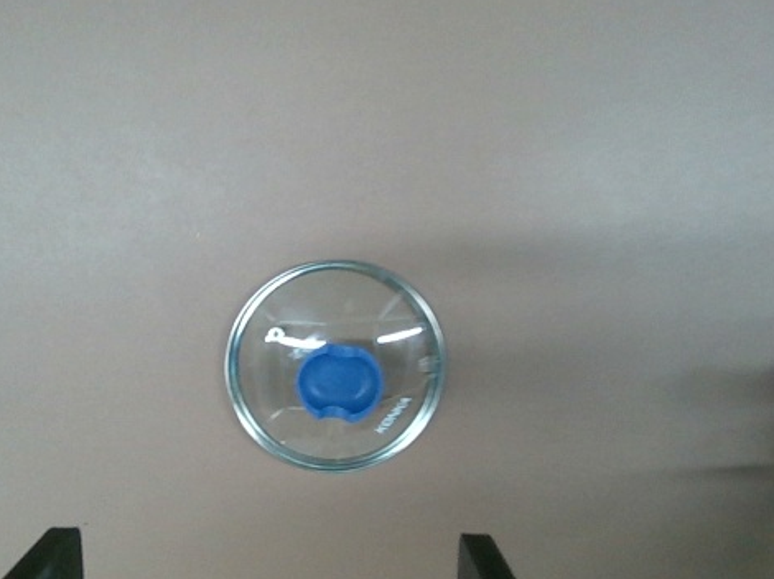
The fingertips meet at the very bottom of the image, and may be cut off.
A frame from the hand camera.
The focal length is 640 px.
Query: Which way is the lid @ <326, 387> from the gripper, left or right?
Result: Right
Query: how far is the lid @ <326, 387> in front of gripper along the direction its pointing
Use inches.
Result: About 11.7 inches
